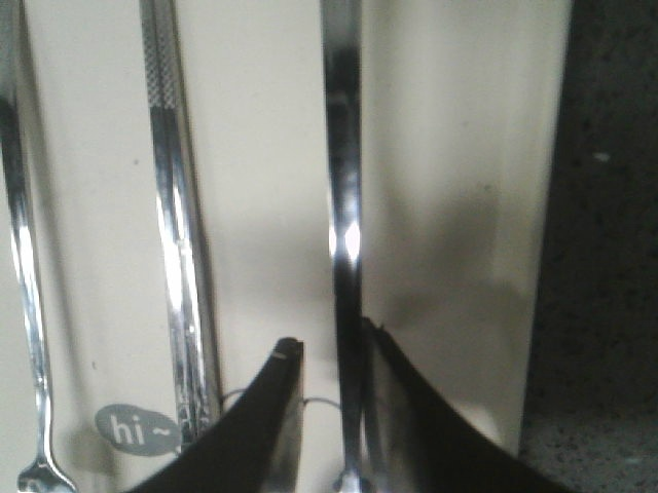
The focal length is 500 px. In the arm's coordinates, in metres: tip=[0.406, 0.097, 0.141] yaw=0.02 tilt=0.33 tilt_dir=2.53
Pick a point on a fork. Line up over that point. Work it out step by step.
Fork: at (42, 477)
Spot straight below the gripper: (355, 345)
Gap right in the image ~ -0.099 m
Gap up in the image ~ -0.047 m
Image right, in the arm's axes = (cos(yaw), sin(yaw)) = (cos(0.02), sin(0.02)) = (1.000, 0.020)
Image up, in the arm's axes = (-sin(yaw), cos(yaw)) = (-0.020, 1.000)
Move = gap right * image right + gap up * image up = -0.099 * (1.000, 0.020) + (-0.047) * (-0.020, 1.000) = (-0.098, -0.049) m
Goal = tip + move = (0.406, 0.097) + (-0.098, -0.049) = (0.308, 0.048) m
Distance to move = sqrt((-0.098)**2 + (-0.049)**2) = 0.110 m
Lined up already (within 0.02 m)? 0.110 >= 0.02, so no
